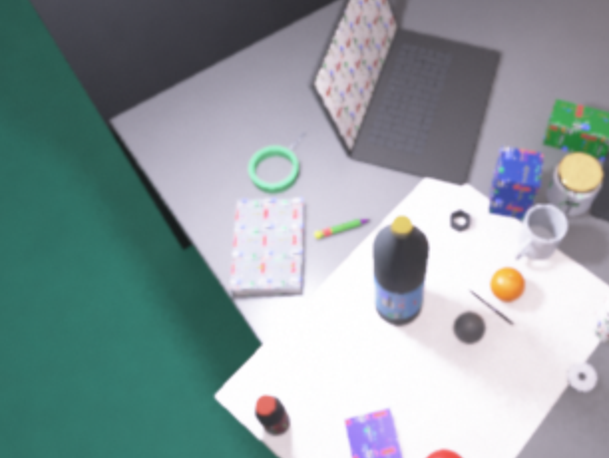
[request] Find the real distance, not the image one, between the point at [325, 455] and the point at [283, 417]. Use centimetres. Number only.
[reply] 11
[request] Depth of the bottle at pixel [271, 415] from the viewer? Use centimetres. Number only.
[reply] 106
[request] When you look at this picture and think about how far things are from the camera, which would you say is nearer, the laptop at pixel [401, 88] or the point at [283, 417]?
[reply] point at [283, 417]
[request] Between the point at [452, 144] and the point at [480, 325], which is at greater depth?
[reply] point at [452, 144]
[request] How far does the point at [568, 160] lie from the point of view of this shot? Use centimetres. Number only.
[reply] 121
[request] From this vantage point, how far off is the box at pixel [580, 130]? Use centimetres. Number only.
[reply] 127
